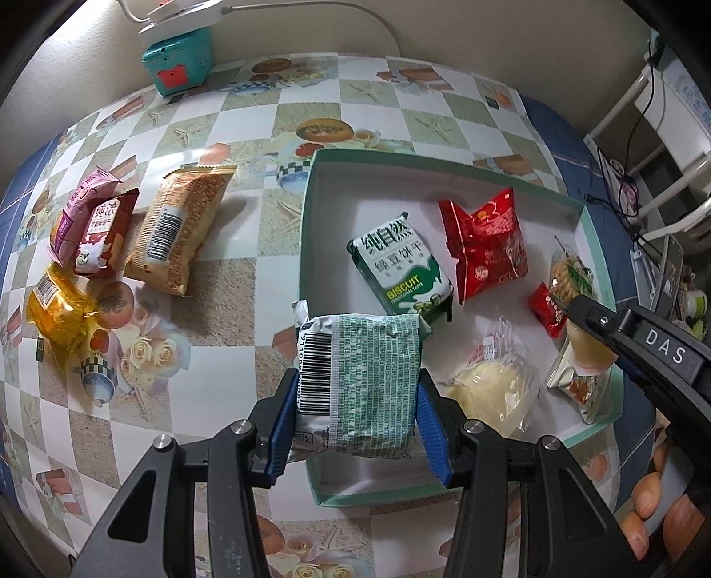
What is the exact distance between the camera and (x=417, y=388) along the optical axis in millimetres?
106

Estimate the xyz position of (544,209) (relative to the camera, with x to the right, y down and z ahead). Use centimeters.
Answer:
(19.9, -10.0, 22.2)

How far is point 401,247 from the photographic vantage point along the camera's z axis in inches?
6.49

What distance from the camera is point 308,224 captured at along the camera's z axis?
0.556 feet

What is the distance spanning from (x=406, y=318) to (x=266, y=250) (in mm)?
118

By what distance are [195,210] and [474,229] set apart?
0.192 meters

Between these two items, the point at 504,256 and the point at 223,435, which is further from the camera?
the point at 504,256

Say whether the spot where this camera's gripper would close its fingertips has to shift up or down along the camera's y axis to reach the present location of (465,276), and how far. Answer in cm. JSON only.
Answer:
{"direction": "up", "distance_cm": 5.4}

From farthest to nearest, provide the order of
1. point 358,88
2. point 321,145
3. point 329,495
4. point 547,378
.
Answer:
1. point 358,88
2. point 321,145
3. point 547,378
4. point 329,495

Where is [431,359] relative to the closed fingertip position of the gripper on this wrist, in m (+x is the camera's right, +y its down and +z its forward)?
(0.052, 0.002, 0.045)

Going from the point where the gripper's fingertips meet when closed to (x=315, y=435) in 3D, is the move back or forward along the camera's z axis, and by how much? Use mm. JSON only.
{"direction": "back", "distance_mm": 34}

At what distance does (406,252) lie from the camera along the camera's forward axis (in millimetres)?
164

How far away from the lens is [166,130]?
20.5 cm

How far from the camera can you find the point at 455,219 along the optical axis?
6.44 inches

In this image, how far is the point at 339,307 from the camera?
0.177 metres

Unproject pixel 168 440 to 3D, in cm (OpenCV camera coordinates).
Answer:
(-5.6, 4.1, 6.1)

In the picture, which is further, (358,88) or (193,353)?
(358,88)

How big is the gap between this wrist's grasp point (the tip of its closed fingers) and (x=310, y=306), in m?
0.061

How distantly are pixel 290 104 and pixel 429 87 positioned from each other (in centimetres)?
18.4

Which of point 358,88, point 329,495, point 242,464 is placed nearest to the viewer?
point 242,464

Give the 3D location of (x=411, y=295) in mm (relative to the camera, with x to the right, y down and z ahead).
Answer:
(34, -6, 157)

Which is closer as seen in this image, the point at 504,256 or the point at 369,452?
the point at 369,452

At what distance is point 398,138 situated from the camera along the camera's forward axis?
0.226 metres

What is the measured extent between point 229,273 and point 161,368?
8.6 cm

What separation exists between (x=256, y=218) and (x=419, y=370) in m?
0.159

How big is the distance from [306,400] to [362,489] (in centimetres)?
9.4

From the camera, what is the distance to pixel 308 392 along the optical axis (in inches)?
3.95
